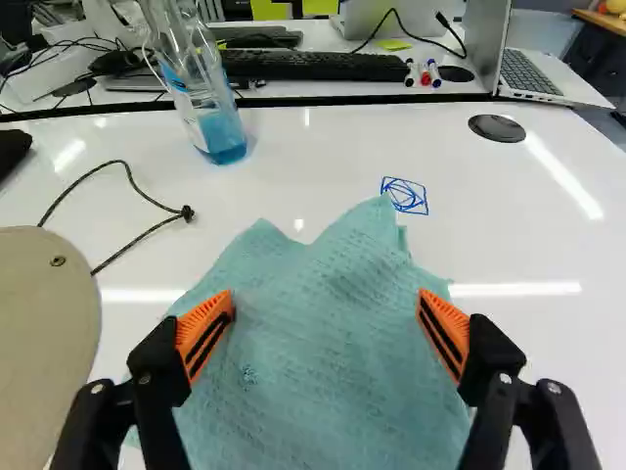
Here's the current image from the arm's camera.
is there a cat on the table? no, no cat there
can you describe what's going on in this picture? two black gripper fingers with orange ribbed tips are positioned over a teal cloth on a shiny white table. a clear bottle with some blue liquid, a small blue marker drawing and a tan item with a dark cord are also on the table. behind them is another work surface with a keyboard, markers, cables and computers.
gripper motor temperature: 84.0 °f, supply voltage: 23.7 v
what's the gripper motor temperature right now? 84.0 °f
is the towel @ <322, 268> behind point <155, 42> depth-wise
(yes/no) no
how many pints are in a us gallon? 8 pints
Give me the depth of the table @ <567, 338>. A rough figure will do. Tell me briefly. Roughly 19 centimeters from the viewpoint.
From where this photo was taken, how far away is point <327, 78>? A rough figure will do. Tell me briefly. It's about 48 centimeters away.
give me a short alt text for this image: a robot gripper with orange tips over a teal cloth on a white table.
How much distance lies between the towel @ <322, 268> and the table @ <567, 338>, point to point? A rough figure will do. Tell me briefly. The distance is about 21 centimeters.
